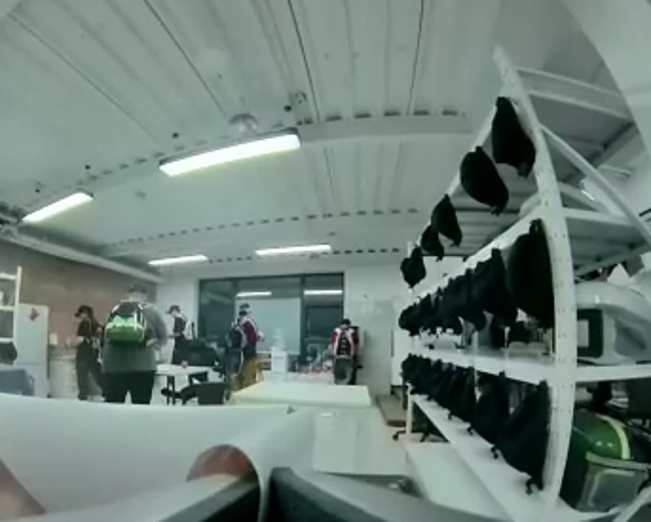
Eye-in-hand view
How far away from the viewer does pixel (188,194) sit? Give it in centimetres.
around 315.5 cm
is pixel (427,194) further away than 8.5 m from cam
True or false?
false
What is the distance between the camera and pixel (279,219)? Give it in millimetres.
around 3943 mm
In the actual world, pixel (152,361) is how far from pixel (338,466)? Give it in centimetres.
around 177.4 cm
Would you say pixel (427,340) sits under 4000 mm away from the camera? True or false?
true
